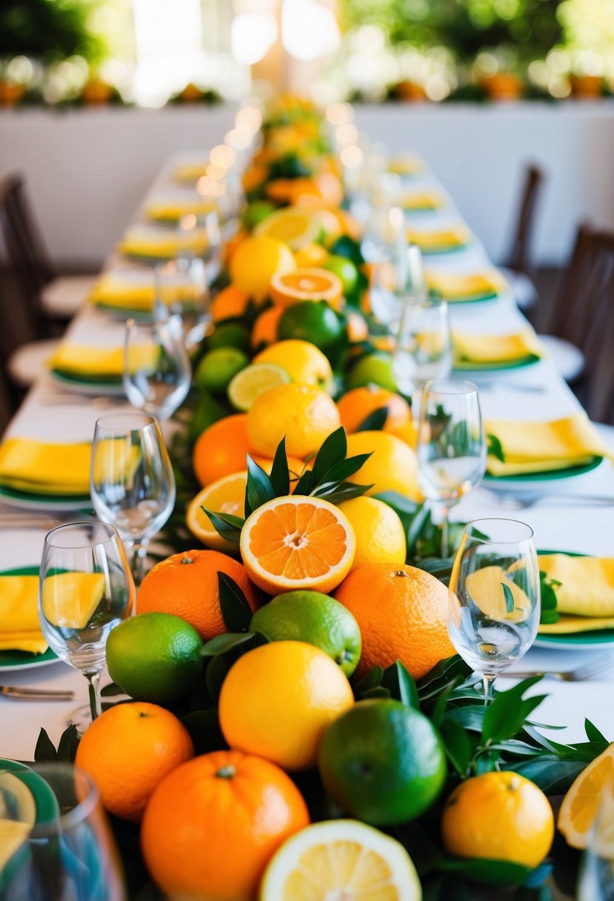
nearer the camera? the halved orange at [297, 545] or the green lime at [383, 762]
The green lime.

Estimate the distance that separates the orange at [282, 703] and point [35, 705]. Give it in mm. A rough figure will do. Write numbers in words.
Three hundred twenty-three millimetres.

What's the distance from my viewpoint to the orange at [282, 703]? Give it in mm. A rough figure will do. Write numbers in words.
Nine hundred thirty millimetres.

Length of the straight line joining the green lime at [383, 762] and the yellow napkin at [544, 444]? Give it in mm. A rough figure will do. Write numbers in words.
Seven hundred eighty-four millimetres.

